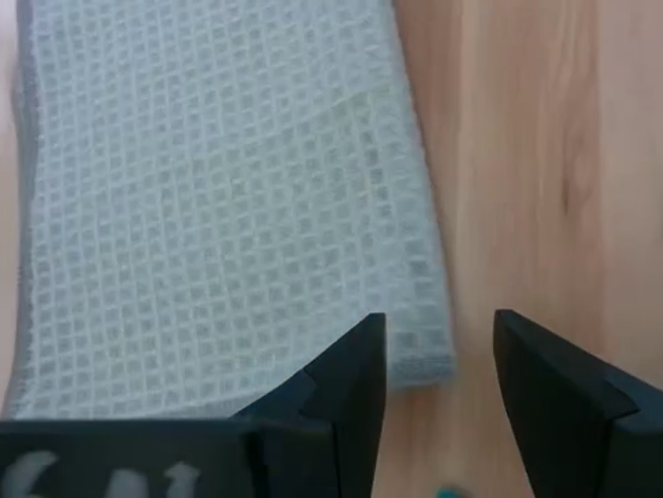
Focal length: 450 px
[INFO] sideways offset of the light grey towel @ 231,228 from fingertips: 7 cm to the left
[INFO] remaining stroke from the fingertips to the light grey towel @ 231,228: 6 cm
